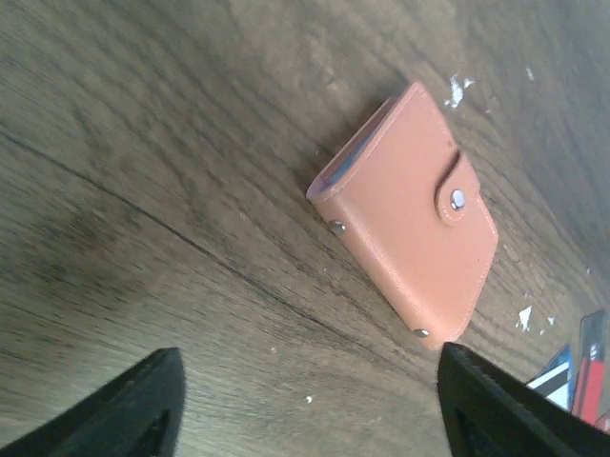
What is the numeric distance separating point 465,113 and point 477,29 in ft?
0.170

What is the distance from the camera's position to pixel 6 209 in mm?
99

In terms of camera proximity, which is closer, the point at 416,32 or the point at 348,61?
the point at 348,61

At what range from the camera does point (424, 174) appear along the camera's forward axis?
0.541 feet

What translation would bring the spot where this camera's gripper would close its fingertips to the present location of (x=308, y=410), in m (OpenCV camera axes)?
(-0.001, 0.042, 0.064)

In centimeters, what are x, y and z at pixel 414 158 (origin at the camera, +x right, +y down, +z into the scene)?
(4.5, -3.2, 16.1)

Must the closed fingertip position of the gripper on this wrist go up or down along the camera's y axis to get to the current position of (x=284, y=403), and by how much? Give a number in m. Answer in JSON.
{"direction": "down", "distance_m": 0.035}

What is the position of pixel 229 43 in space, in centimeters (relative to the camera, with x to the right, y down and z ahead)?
(-2.8, -6.7, 13.2)

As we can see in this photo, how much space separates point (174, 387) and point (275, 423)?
7.6cm

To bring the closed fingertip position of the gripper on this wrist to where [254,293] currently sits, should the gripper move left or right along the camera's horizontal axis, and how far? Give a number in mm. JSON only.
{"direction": "left", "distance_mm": 21}

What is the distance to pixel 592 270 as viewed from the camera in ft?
1.072

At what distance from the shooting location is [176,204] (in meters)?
0.124

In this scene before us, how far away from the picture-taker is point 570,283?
0.991 ft

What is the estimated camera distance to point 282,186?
0.146m

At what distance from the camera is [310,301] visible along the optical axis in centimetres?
15.6

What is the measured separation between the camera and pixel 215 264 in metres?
0.132

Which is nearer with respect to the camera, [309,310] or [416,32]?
[309,310]

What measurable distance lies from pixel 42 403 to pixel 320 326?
98 millimetres

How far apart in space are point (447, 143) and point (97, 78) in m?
0.144

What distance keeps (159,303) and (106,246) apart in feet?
0.081

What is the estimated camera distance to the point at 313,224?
15.5 centimetres

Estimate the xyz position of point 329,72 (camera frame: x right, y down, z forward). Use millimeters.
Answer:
(9, -67, 157)

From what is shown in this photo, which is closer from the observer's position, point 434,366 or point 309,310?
point 309,310

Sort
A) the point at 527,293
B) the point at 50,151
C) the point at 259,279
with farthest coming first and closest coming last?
1. the point at 527,293
2. the point at 259,279
3. the point at 50,151

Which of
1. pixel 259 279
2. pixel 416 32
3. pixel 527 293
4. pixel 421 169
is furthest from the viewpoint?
pixel 527 293

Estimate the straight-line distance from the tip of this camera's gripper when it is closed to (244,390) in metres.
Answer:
0.058

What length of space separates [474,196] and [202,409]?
6.06 inches
